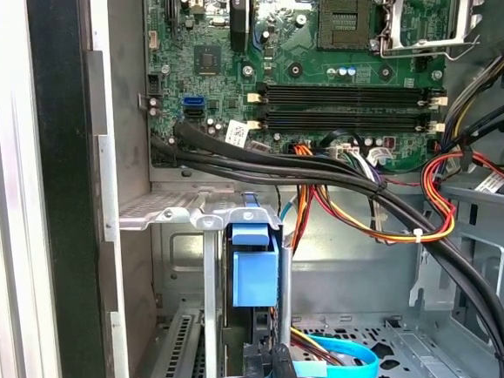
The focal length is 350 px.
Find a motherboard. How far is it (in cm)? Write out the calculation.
Position in the image: (297, 70)
Edges: (148, 85), (441, 85)
Size in the image = 441 − 148 = 293 px
Actual size ≈ 24.1 cm
Depth = focal length × actual size / size in the image = 350 × 24.1 / 293 = 28.8 cm
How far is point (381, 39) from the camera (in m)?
0.27
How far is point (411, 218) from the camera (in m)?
0.23
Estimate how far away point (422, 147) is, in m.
0.29
